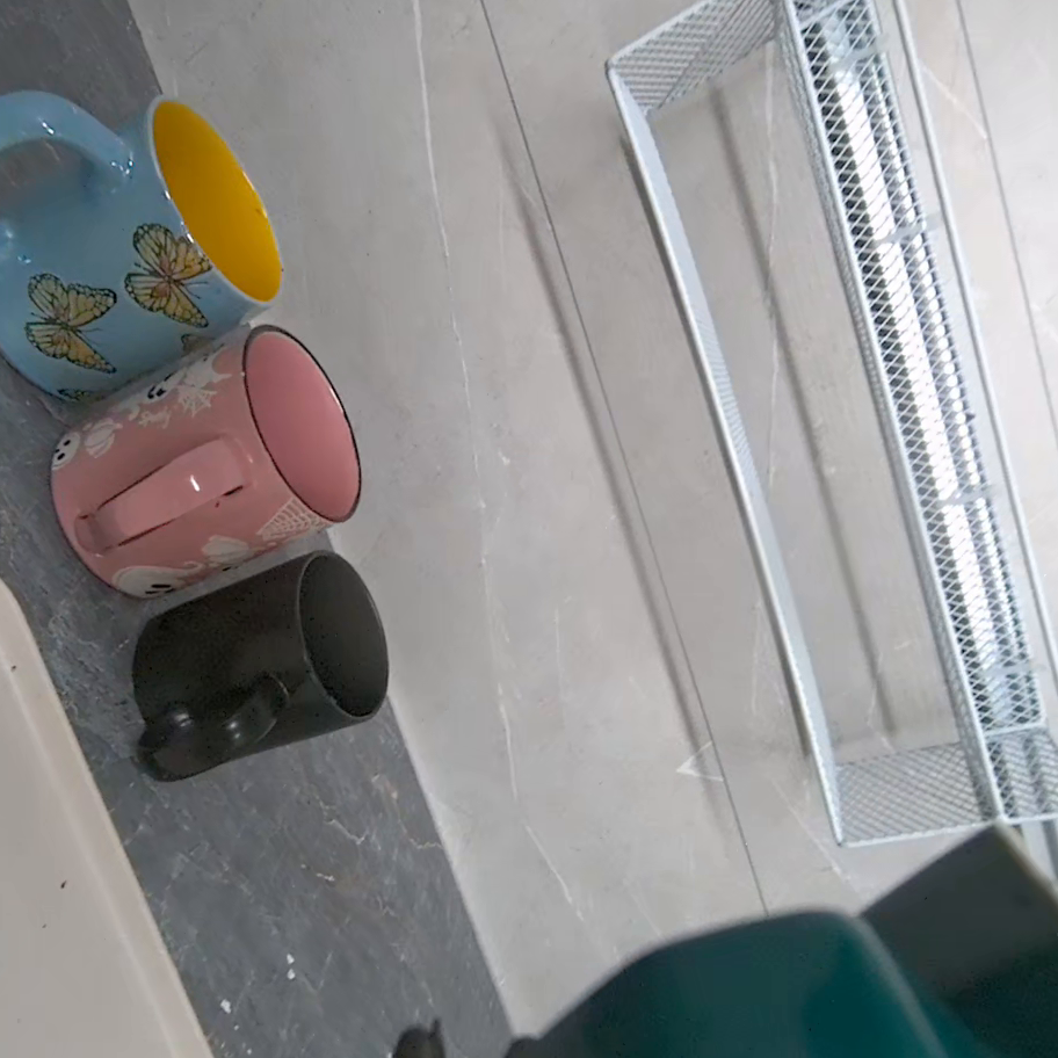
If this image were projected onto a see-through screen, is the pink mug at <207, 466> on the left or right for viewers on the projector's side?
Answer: Left
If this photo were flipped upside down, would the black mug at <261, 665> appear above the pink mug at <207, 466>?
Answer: Yes
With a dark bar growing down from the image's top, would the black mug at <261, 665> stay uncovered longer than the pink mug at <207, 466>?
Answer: Yes
